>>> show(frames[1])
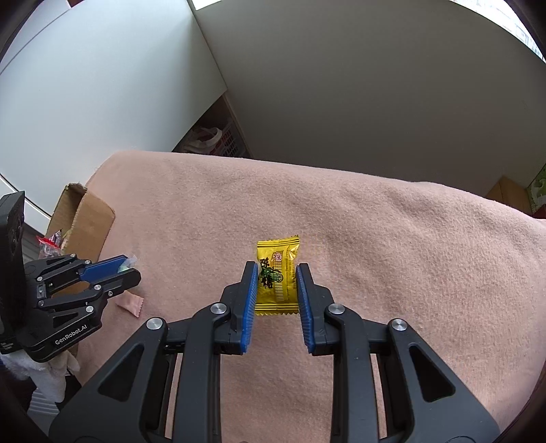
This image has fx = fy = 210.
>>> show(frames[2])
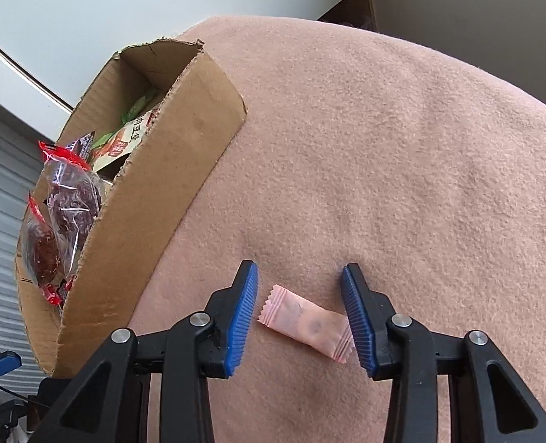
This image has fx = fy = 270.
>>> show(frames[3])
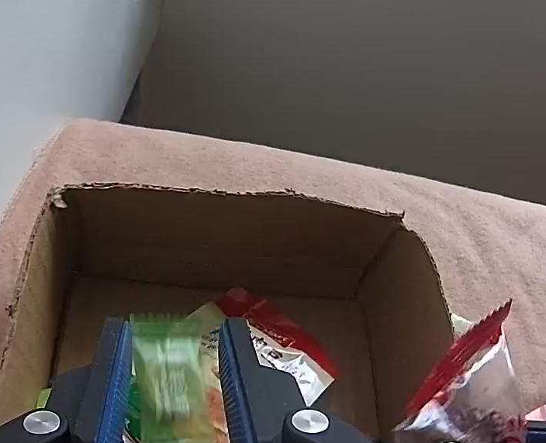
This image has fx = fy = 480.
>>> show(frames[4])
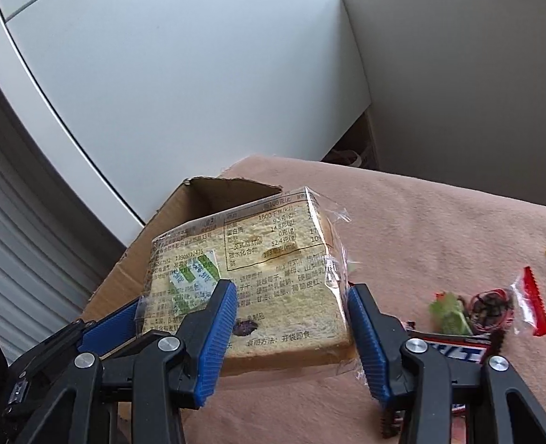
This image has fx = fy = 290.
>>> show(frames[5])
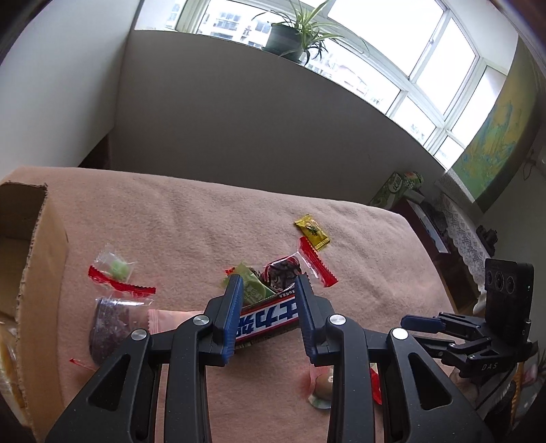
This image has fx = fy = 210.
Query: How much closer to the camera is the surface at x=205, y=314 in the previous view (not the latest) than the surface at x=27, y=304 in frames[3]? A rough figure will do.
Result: 6 cm
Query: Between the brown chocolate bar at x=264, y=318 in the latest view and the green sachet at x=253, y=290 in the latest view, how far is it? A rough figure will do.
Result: 3 cm
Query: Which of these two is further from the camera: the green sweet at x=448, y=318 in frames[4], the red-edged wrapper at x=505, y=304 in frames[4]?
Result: the green sweet
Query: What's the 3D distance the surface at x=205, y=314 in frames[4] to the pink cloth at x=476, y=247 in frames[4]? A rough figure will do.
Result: 24 cm
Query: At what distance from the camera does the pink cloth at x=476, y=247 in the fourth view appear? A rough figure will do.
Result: 21 cm
